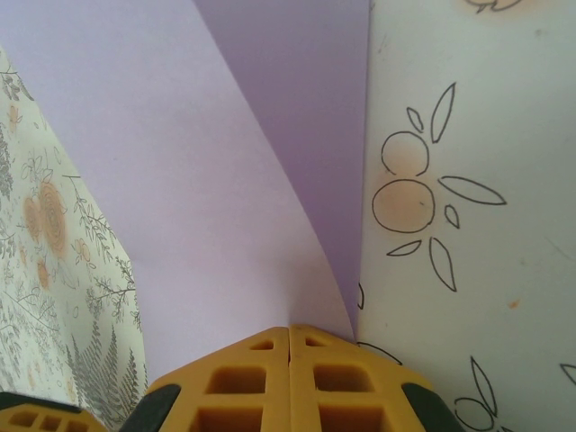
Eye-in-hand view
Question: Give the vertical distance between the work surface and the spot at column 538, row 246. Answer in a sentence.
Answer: It's 0 centimeters up.

